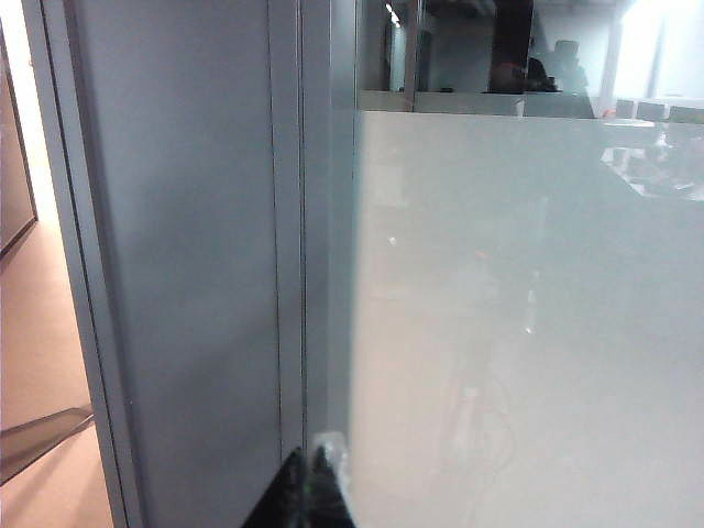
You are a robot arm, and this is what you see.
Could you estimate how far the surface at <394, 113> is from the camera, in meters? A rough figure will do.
approximately 0.44 m
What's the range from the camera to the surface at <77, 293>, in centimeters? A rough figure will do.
approximately 56 cm
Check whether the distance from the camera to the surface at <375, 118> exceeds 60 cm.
no
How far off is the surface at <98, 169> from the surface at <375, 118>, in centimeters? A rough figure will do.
approximately 28 cm
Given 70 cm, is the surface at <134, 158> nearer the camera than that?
yes
